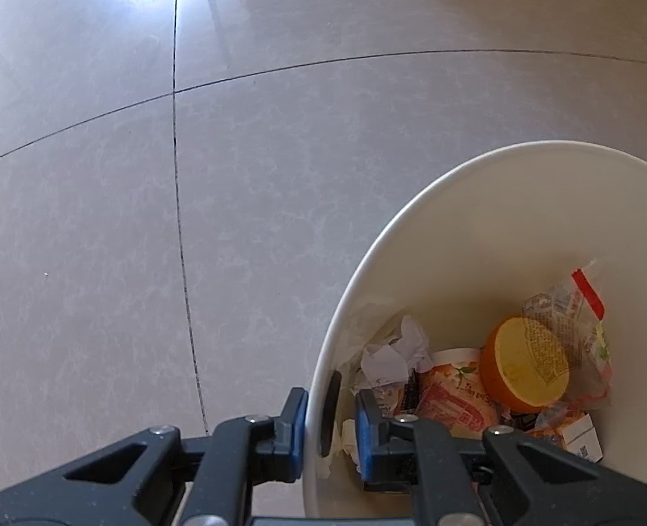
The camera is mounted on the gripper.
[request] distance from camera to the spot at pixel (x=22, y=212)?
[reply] 16.8 inches
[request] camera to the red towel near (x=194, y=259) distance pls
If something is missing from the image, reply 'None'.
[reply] None
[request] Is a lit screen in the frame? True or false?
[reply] false
